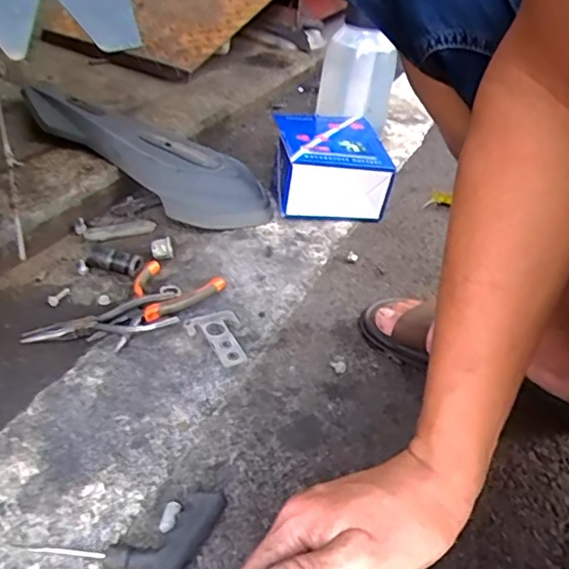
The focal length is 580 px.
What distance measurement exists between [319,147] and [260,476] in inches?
19.05

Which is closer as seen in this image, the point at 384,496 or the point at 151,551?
the point at 384,496

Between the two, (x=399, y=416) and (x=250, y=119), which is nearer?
(x=399, y=416)

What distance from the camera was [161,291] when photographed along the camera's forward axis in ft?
2.146

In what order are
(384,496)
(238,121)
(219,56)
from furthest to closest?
(219,56) > (238,121) > (384,496)

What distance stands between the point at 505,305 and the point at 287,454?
267 mm

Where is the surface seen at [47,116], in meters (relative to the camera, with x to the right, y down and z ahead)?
(-0.335, -0.238, 0.816)

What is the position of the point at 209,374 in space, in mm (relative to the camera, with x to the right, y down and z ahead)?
(-75, 90, 576)

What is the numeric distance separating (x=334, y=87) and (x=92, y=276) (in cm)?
53.0

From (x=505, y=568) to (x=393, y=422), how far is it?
0.510 feet

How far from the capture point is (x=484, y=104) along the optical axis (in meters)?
0.332

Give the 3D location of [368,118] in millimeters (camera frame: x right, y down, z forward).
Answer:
(142, -279, 970)

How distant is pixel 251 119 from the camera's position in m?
1.116

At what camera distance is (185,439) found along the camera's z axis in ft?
1.673

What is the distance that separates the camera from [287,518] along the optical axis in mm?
307

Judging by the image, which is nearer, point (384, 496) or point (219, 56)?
point (384, 496)

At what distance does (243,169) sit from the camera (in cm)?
87.0

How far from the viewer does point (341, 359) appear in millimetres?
617

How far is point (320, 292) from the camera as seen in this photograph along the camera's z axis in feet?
2.336

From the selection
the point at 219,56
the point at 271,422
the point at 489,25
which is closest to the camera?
the point at 489,25

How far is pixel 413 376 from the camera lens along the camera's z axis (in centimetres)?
60.9

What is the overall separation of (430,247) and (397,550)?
59.7cm

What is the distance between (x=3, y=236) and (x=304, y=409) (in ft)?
1.274
